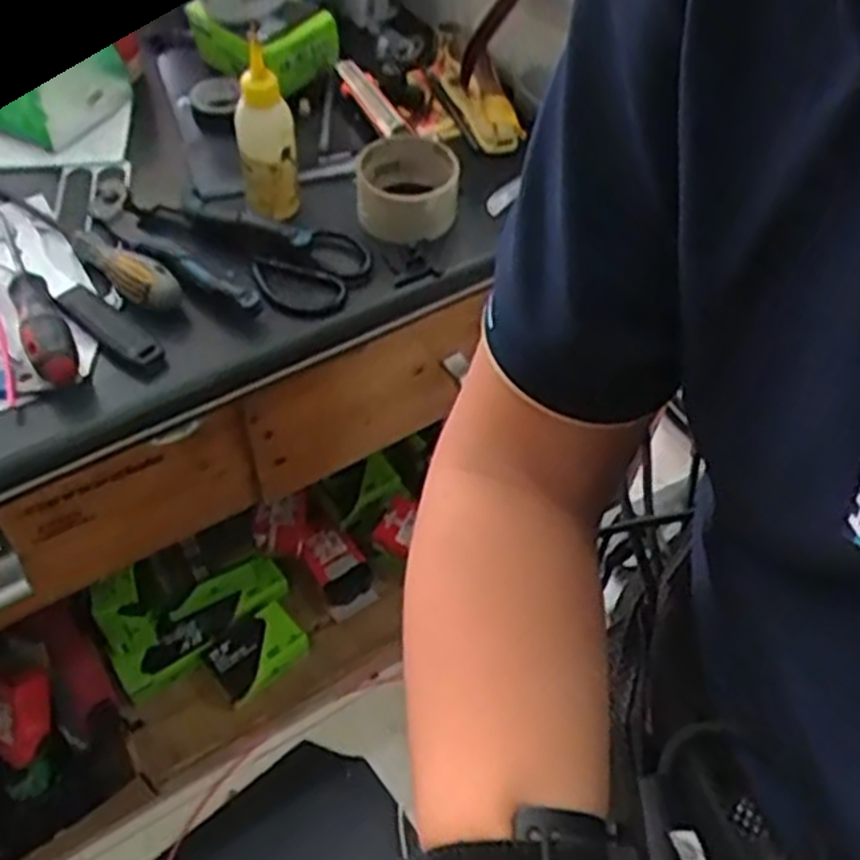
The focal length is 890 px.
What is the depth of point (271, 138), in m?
0.673
